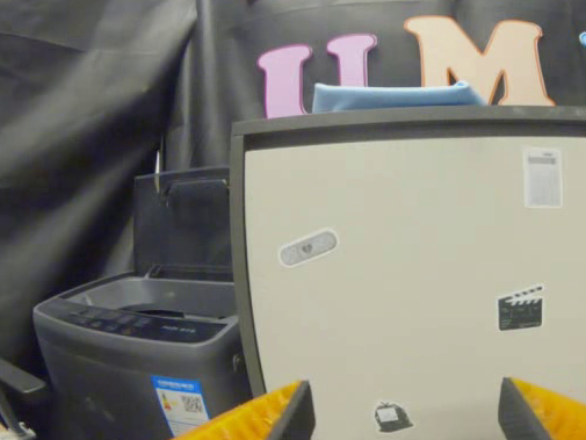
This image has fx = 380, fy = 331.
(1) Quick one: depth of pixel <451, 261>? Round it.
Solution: 29cm, roughly.
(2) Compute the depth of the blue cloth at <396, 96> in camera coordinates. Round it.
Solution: 32cm from the camera.
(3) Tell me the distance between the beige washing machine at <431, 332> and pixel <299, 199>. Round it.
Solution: Close to 17cm.
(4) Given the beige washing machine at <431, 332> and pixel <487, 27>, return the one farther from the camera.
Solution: Pixel <487, 27> lies farther out.
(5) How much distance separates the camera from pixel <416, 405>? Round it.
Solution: Looks like 29cm.
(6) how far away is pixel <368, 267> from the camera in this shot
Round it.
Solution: Roughly 31cm from the viewpoint.
